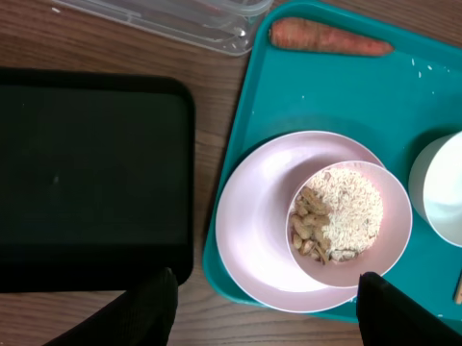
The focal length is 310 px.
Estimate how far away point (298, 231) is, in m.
0.299
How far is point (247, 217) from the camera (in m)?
0.309
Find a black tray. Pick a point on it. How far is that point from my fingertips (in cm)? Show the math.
Where the fingertips would meet: at (265, 284), depth ~ 9.5 cm
Black tray: at (78, 138), depth ~ 28.8 cm
Forward = object depth - fingertip depth = 28.8 - 9.5 = 19.3 cm
Right of the fingertips ~ -17.5 cm
Down from the fingertips ~ -6.7 cm
Distance = sqrt(forward**2 + right**2 + down**2) = sqrt(19.3**2 + (-17.5)**2 + (-6.7)**2) = 26.9 cm
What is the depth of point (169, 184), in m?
0.305
